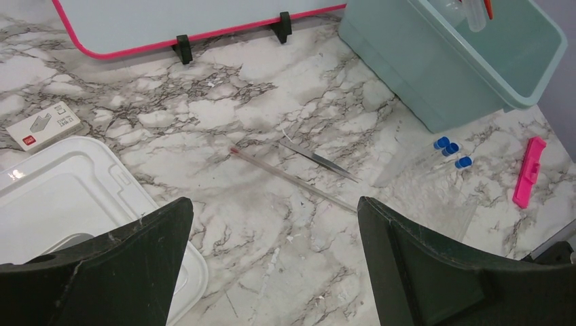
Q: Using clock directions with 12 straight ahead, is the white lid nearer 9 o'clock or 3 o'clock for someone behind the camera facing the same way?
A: 9 o'clock
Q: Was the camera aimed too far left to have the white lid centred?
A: No
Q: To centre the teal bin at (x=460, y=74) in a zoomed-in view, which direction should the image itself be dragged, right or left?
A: Left
